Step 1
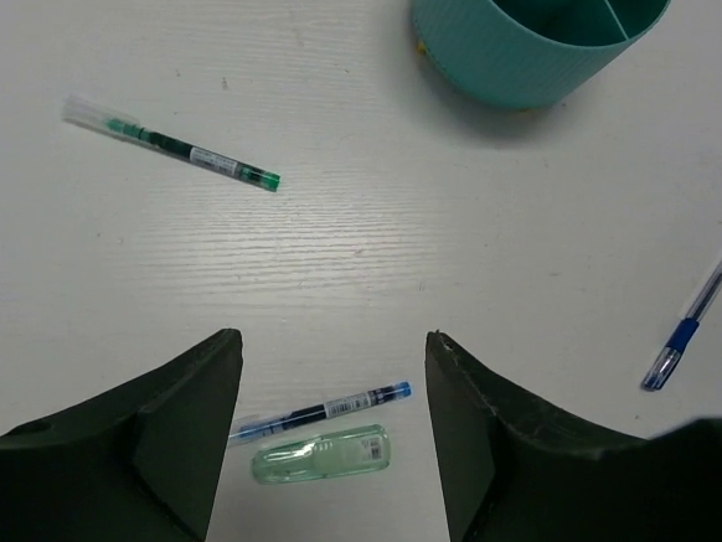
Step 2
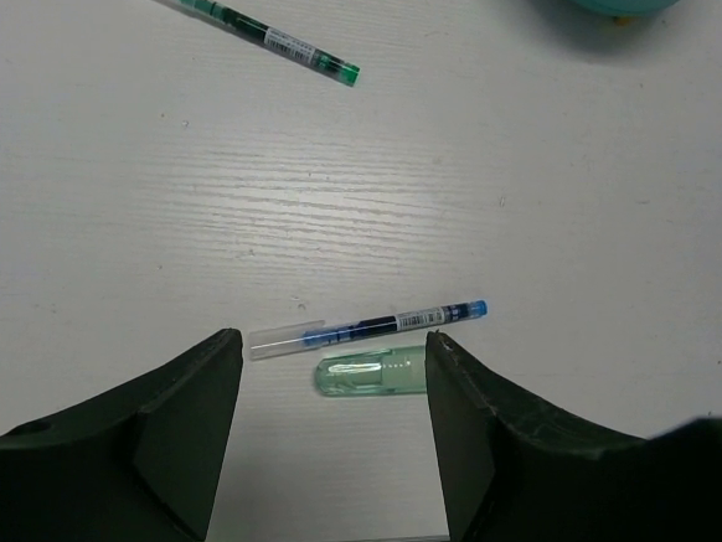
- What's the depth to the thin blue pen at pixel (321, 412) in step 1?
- 30.4 centimetres
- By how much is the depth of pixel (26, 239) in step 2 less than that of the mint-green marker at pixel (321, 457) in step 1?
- 4.6 centimetres
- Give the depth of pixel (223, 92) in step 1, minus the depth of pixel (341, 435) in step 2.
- 5.5 centimetres
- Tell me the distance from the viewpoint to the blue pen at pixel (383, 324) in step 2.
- 28.1 centimetres
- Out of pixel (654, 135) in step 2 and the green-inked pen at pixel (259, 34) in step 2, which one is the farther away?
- pixel (654, 135) in step 2
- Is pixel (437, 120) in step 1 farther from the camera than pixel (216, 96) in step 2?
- yes
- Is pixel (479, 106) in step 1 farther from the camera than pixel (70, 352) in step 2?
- yes
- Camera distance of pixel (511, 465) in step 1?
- 6.8 centimetres
